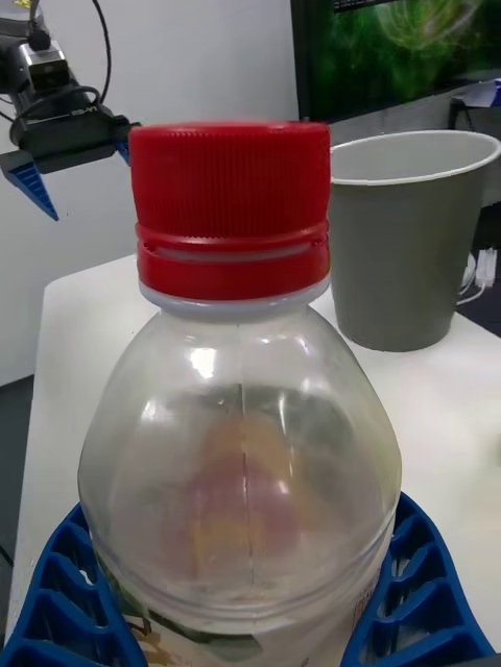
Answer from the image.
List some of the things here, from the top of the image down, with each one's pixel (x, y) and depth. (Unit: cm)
monitor: [354, 57]; 142.9 cm
gray cup: [404, 210]; 40.9 cm

